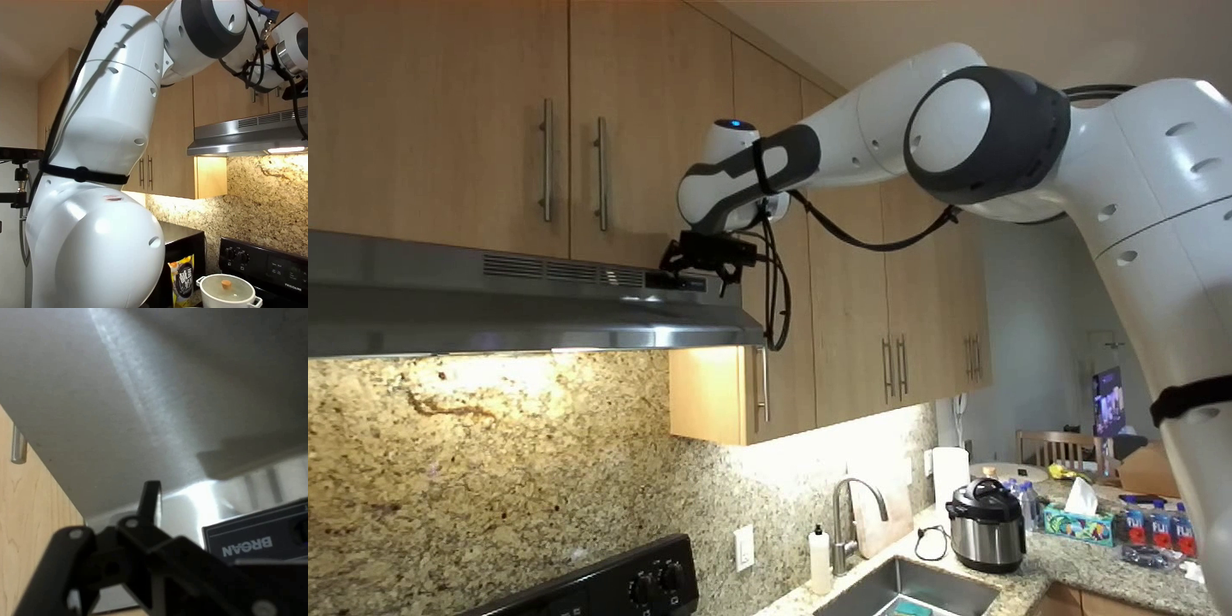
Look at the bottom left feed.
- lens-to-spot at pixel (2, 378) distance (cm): 15
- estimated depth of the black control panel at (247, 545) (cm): 17
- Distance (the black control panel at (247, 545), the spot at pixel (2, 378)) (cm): 15
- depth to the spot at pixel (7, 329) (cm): 14
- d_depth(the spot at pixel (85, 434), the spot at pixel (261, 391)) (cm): 3
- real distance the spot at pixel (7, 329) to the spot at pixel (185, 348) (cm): 7
